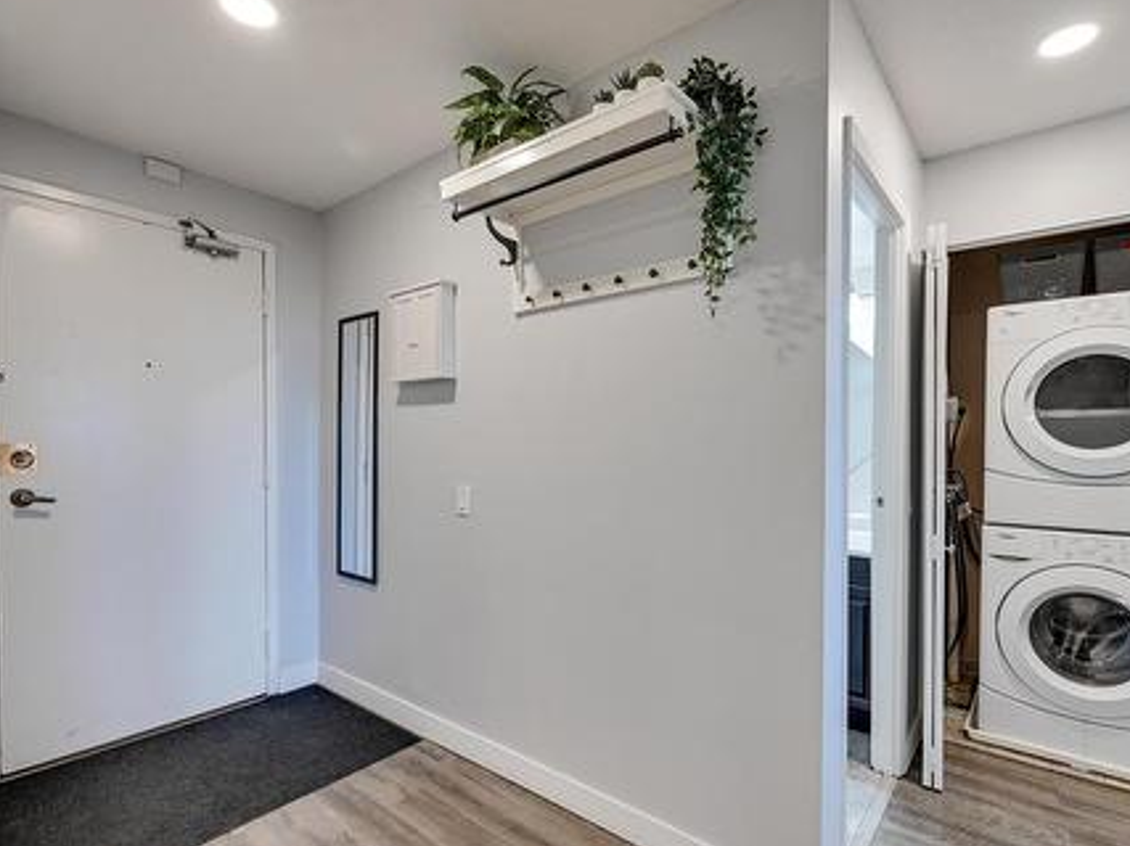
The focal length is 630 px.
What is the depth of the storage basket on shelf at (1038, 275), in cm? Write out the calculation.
Opposite edges: (999, 276), (1086, 265)
True size ≈ 36.4 cm
Size in the image = √((1086 - 999)² + (276 - 265)²) = 88 px
Distance from the camera = focal length · true size / size in the image = 630 · 36.4 / 88 = 260.6 cm
